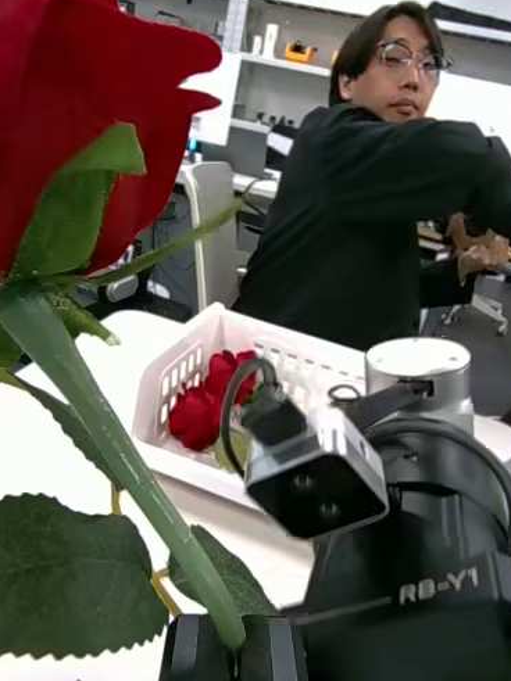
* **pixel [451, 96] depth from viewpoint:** 2.36m
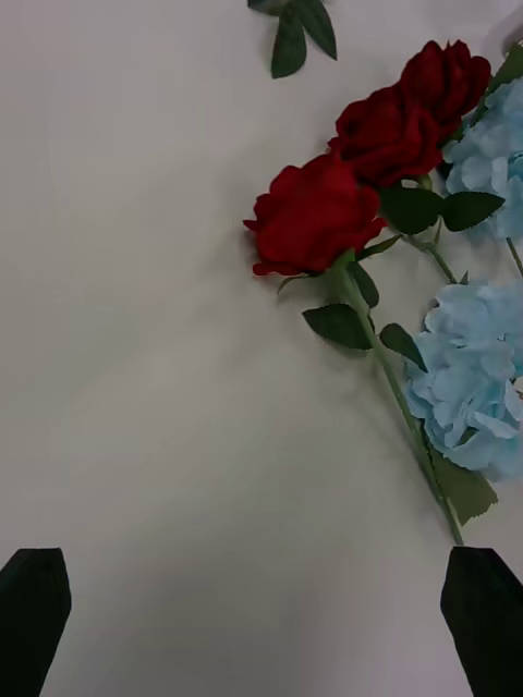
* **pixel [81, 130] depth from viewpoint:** 0.24m
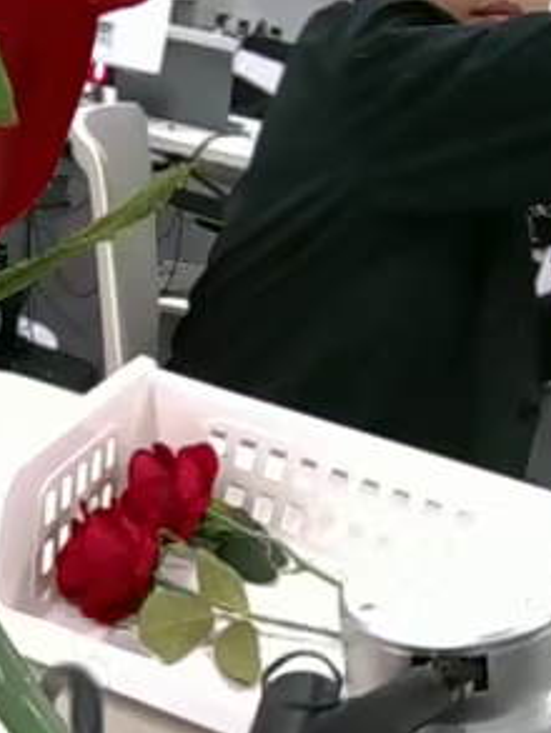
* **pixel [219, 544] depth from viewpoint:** 0.71m
